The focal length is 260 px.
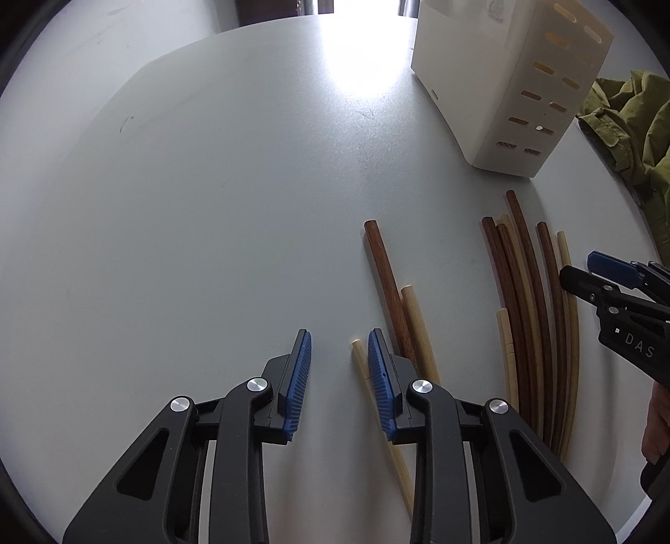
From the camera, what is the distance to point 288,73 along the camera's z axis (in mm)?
236

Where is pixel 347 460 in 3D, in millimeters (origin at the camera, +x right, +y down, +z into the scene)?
(5, 90, 105)

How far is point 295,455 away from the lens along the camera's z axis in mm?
106

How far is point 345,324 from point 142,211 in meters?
0.18

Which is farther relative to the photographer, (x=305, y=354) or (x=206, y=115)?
(x=206, y=115)

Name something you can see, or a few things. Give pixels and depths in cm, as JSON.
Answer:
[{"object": "pale chopstick", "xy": [359, 355], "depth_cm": 12.4}]

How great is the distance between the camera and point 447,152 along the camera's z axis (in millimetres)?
178

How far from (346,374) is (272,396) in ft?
0.17

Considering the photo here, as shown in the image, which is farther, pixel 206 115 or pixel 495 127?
pixel 206 115

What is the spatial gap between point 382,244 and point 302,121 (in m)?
0.14

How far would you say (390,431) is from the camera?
0.227ft

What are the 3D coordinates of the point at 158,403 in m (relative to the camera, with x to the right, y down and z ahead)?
(-0.106, 0.073, 0.111)

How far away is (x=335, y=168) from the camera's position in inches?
6.66

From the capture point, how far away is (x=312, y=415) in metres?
0.11

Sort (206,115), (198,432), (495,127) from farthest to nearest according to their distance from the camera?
(206,115) → (495,127) → (198,432)

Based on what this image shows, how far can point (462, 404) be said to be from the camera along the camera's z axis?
7.5 centimetres

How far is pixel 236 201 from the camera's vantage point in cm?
16.0

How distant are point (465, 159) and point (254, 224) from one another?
6.47 inches
